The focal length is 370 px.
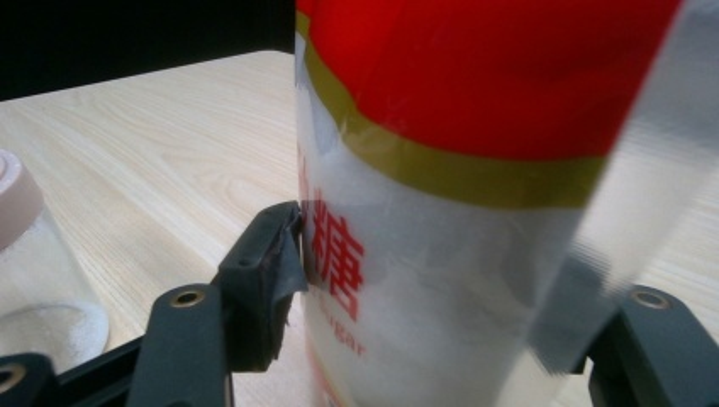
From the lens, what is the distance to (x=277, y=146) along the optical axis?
0.369 m

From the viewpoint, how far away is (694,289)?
20.4 centimetres

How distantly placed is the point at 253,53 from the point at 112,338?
63.4 centimetres

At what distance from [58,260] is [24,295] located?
0.017 metres

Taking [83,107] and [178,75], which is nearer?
[83,107]

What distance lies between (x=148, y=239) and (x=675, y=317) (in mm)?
270

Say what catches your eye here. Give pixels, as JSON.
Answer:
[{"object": "bag", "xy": [473, 170]}]

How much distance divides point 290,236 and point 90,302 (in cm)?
13.8

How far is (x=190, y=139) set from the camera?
38.2cm

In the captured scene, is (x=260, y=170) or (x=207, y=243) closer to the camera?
(x=207, y=243)

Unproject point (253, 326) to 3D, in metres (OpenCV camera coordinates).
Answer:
(-0.021, 0.024, 0.073)

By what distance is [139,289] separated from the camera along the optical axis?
21.1 cm

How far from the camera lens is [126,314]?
194 mm

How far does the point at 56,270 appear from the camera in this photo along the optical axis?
0.143 meters

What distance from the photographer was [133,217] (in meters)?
0.270

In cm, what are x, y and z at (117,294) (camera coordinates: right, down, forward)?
(-13.7, 5.1, 20.8)

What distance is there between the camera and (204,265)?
22.6cm

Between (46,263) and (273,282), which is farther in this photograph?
(46,263)
